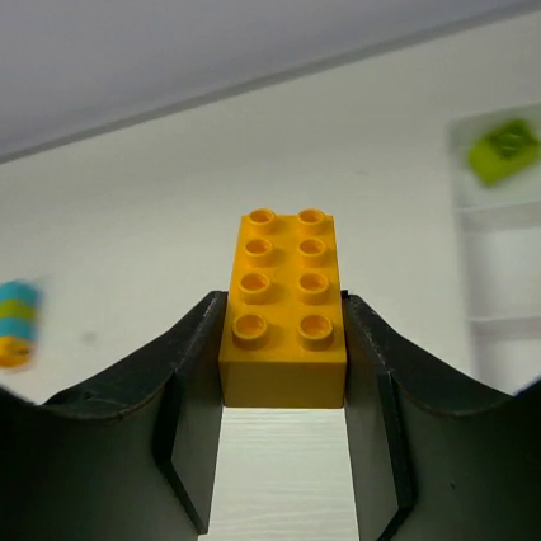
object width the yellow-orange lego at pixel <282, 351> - 1.2 in
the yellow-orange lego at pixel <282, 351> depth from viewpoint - 4.7 in
